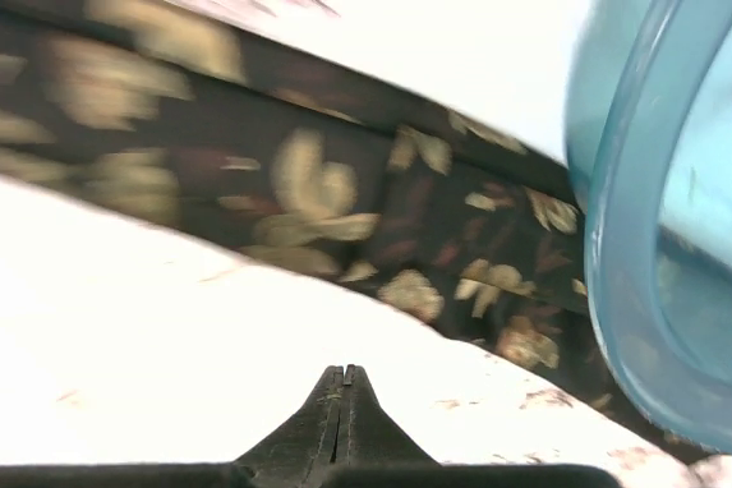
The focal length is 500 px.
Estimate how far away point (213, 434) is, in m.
0.208
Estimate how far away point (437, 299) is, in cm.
17.9
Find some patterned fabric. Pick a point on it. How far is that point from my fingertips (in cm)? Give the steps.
Where the fingertips would meet: at (345, 375), depth ≈ 14.9 cm
Patterned fabric: at (151, 111), depth ≈ 14.0 cm
Forward = object depth - fingertip depth = 14.0 - 14.9 = -0.9 cm
Right of the fingertips ≈ -5.4 cm
Down from the fingertips ≈ -7.5 cm
Distance = sqrt(forward^2 + right^2 + down^2) = sqrt((-0.9)^2 + (-5.4)^2 + (-7.5)^2) = 9.3 cm
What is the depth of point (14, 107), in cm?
13.6
